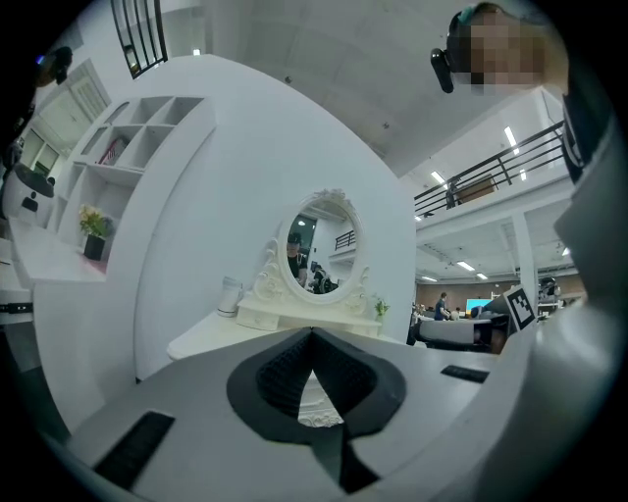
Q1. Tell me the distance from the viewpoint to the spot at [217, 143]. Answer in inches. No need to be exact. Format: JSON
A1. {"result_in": 31}

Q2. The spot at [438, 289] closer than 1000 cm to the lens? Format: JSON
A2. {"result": true}

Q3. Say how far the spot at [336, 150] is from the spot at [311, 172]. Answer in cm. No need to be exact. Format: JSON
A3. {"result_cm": 36}

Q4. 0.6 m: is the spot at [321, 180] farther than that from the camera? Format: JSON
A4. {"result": true}

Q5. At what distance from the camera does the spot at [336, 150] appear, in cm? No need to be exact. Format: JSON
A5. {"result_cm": 107}

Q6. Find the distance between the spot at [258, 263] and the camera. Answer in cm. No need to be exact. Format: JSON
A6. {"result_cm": 77}

